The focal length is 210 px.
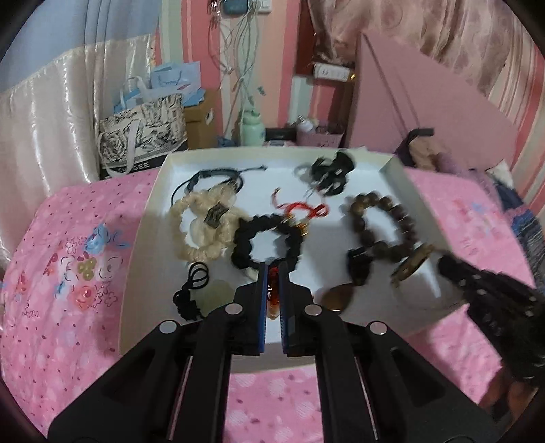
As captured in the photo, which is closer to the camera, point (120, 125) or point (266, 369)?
point (266, 369)

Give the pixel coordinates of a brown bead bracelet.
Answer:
(382, 223)

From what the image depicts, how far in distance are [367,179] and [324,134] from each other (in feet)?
1.964

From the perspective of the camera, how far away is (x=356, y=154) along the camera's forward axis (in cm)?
27.5

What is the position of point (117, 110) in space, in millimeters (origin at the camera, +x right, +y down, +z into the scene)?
(-475, -329, 456)

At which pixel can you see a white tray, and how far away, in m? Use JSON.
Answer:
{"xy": [155, 204], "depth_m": 0.203}

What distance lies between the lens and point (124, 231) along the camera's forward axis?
0.195 meters

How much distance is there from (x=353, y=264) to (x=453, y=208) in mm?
246

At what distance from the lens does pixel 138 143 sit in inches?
16.48

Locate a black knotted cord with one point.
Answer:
(185, 301)

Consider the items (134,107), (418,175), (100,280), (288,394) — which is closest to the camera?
(288,394)

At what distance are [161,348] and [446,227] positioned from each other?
0.342 m

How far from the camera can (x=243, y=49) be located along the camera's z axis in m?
0.606

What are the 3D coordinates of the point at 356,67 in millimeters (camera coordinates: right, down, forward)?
(324, -578, 613)

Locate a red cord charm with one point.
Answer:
(303, 213)

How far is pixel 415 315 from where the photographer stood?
15.9cm

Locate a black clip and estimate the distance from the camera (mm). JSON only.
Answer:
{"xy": [332, 174], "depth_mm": 243}

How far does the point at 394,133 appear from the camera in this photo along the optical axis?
77.4 centimetres

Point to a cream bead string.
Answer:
(204,220)

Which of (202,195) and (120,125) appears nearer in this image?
(202,195)

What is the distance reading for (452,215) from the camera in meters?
0.245

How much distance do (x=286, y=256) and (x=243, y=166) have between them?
14.2cm

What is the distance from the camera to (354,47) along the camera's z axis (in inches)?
24.57
